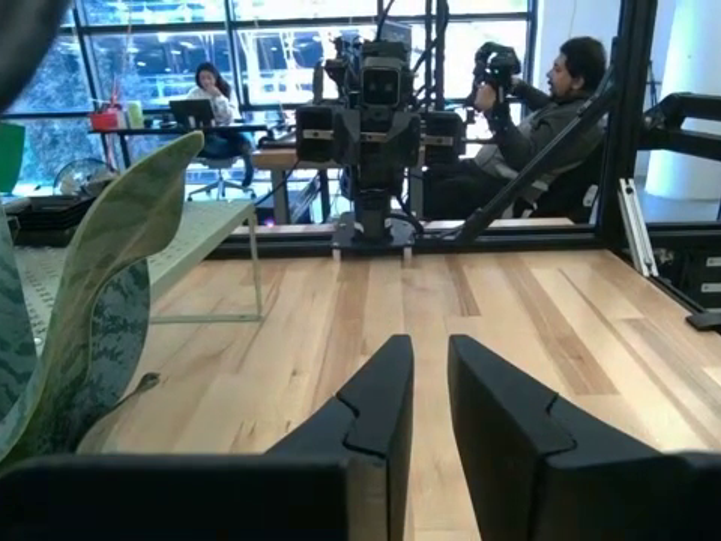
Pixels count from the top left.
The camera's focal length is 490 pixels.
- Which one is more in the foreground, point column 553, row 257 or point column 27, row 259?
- Point column 27, row 259.
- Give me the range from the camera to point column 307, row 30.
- Around 3939 millimeters.
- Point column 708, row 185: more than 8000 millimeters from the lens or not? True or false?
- False.
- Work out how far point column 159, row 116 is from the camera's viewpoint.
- Around 4102 millimeters.
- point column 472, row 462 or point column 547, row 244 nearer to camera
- Point column 472, row 462.
